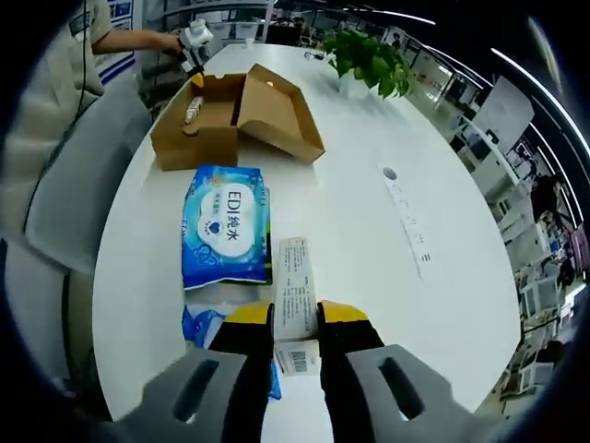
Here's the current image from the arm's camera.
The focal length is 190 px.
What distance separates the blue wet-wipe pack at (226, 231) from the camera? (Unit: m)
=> About 0.230 m.
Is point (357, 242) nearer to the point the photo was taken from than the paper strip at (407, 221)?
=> yes
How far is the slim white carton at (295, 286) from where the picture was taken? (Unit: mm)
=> Looks like 127 mm.
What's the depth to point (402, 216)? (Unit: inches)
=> Estimated at 13.9 in.
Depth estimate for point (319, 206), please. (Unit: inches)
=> Roughly 12.8 in.
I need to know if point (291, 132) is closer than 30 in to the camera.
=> yes
